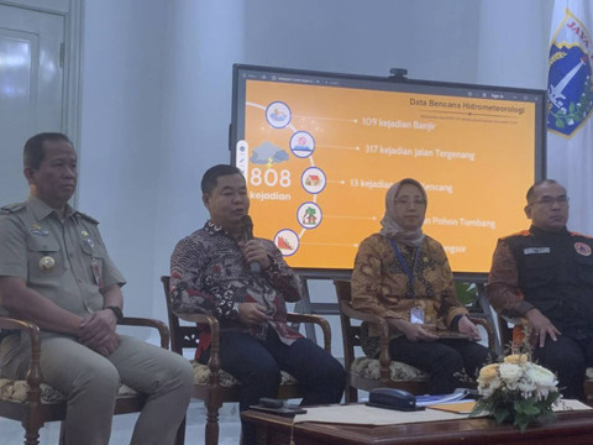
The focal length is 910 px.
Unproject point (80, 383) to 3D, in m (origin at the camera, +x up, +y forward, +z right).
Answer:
(-0.49, 2.73, -0.65)

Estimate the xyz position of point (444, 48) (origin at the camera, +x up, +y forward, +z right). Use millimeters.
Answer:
(1217, 6426, 1034)

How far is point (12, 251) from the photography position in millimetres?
2922

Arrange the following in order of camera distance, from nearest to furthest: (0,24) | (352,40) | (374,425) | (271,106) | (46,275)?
(374,425)
(46,275)
(271,106)
(0,24)
(352,40)

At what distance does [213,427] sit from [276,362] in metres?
0.33

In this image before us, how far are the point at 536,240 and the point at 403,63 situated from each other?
253 centimetres

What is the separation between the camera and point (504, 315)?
4030 millimetres

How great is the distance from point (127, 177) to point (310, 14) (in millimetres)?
1733

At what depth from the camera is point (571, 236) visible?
13.9ft

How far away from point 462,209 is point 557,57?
3.25 ft

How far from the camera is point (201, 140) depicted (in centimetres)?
485

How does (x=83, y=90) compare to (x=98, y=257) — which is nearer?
(x=98, y=257)

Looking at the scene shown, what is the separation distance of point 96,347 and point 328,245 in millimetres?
1666

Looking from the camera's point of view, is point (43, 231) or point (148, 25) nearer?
point (43, 231)

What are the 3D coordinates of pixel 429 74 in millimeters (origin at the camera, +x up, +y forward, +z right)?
(1029, 6384, 925)

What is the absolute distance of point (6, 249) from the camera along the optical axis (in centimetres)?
292

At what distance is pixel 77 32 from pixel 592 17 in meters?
2.89

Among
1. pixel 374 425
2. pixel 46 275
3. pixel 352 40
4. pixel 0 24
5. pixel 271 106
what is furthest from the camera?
pixel 352 40

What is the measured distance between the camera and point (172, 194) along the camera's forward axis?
190 inches

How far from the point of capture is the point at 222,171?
11.9 ft

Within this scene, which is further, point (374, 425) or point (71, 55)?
point (71, 55)

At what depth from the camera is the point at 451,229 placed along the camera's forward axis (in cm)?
465

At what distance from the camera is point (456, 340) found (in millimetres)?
3823
